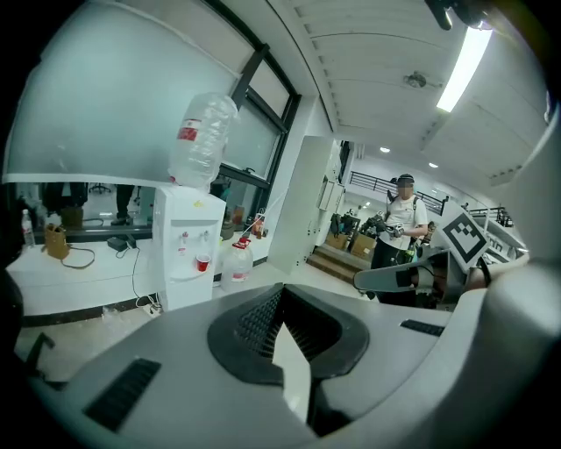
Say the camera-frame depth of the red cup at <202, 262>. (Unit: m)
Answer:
0.630 meters
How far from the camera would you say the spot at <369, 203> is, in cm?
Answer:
466.9 centimeters
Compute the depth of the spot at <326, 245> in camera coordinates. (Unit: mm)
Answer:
2833 millimeters
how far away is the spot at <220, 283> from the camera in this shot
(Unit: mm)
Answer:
1162 millimeters
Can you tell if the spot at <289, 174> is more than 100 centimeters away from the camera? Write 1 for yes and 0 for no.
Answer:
1
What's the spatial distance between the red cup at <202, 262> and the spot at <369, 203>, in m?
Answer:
5.704 meters
